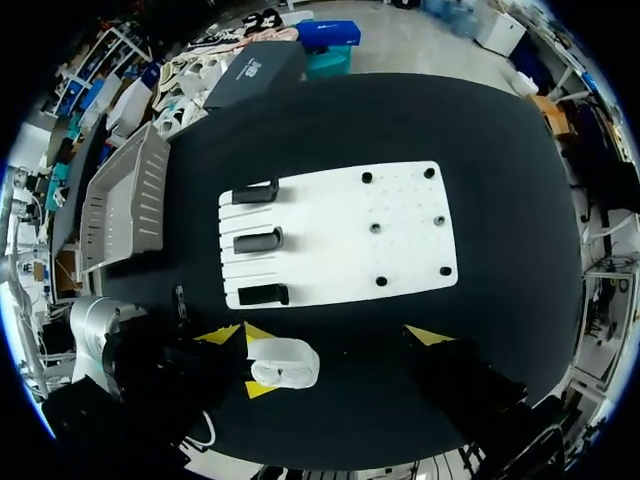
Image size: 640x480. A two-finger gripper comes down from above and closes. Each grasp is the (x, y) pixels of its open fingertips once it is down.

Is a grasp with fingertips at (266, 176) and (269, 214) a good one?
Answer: Yes

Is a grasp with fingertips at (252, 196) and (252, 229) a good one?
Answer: No

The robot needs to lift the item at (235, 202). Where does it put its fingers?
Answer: [[259, 181], [261, 212]]

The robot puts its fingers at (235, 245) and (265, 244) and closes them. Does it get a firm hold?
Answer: No

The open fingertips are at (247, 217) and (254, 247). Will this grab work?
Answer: No

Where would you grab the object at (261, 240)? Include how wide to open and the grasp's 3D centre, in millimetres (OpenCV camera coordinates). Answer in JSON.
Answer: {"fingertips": [[262, 225], [266, 260]], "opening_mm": 43, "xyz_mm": [-72, -10, 246]}

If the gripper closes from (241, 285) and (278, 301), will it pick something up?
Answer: No

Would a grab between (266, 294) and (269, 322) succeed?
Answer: No

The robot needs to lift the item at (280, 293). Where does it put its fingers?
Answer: [[266, 274], [271, 309]]

